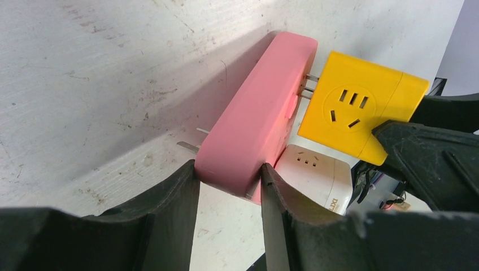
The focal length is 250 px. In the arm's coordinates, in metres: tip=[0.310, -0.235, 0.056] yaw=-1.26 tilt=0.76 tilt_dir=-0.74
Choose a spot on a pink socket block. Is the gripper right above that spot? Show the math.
Pink socket block: at (245, 142)
Spot straight below the gripper: (189, 134)
Gap right in the image ≈ 0.000 m
Gap up in the image ≈ 0.023 m (measured in the arm's xy plane; from this camera angle, the point appears below the landing spot)
Image right, in the arm's axes = (cos(yaw), sin(yaw)) = (cos(-1.26), sin(-1.26)) = (0.306, -0.952)
Image up, in the arm's axes = (-sin(yaw), cos(yaw)) = (0.952, 0.306)
Move = gap right × image right + gap up × image up = 0.000 × (0.306, -0.952) + 0.023 × (0.952, 0.306) = (0.022, 0.007) m
Goal = tip + move = (0.310, -0.235) + (0.022, 0.007) = (0.332, -0.228) m
Length of the move = √(0.022² + 0.007²) = 0.023 m
Lined up (within 0.02 m)? 0.023 ≥ 0.02, so no
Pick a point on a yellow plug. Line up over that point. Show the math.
Yellow plug: at (366, 94)
Spot straight below the gripper: (189, 134)
Gap right in the image ≈ 0.079 m
Gap up in the image ≈ 0.038 m
Image right, in the arm's axes = (cos(yaw), sin(yaw)) = (cos(-1.26), sin(-1.26)) = (0.306, -0.952)
Image up, in the arm's axes = (-sin(yaw), cos(yaw)) = (0.952, 0.306)
Move = gap right × image right + gap up × image up = 0.079 × (0.306, -0.952) + 0.038 × (0.952, 0.306) = (0.060, -0.064) m
Goal = tip + move = (0.310, -0.235) + (0.060, -0.064) = (0.370, -0.299) m
Length of the move = √(0.060² + (-0.064)²) = 0.088 m
Lined up before the move (within 0.02 m)? 0.088 ≥ 0.02, so no
